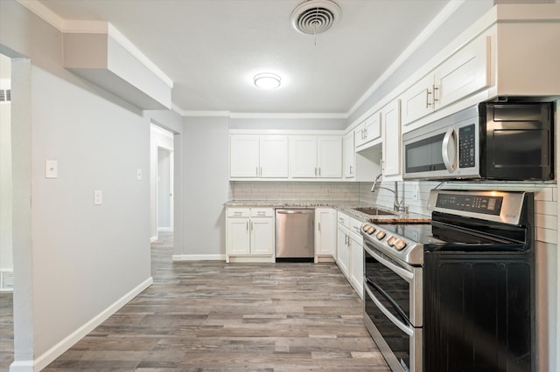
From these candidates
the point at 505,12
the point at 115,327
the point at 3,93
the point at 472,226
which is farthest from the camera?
the point at 3,93

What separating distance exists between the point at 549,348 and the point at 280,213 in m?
3.15

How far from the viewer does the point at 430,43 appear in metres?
1.98

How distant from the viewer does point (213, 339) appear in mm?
2113

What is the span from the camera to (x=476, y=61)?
1326 millimetres

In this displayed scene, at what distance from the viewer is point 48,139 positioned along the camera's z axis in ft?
6.07

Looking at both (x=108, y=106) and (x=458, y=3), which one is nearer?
(x=458, y=3)

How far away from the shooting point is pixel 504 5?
3.97ft

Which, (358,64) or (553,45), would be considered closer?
(553,45)

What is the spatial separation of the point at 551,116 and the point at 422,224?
105 centimetres

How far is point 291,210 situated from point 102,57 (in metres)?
2.98

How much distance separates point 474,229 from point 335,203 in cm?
286

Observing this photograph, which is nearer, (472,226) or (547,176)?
(547,176)

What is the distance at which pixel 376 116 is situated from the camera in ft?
9.26

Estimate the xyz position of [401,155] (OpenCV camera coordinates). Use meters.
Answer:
(1.08, -0.27, 2.31)

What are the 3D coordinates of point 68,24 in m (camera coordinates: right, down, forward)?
(-1.60, -1.23, 1.96)

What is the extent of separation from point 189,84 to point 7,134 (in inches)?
82.1

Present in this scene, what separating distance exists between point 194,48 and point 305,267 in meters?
3.16

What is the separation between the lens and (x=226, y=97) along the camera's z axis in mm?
3637

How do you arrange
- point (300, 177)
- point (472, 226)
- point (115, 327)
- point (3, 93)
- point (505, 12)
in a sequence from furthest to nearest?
1. point (300, 177)
2. point (3, 93)
3. point (115, 327)
4. point (472, 226)
5. point (505, 12)

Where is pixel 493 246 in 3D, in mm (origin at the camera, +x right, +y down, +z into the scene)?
(1105, 314, 1338)

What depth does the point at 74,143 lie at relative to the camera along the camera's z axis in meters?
2.07

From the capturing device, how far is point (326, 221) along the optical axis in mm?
4102
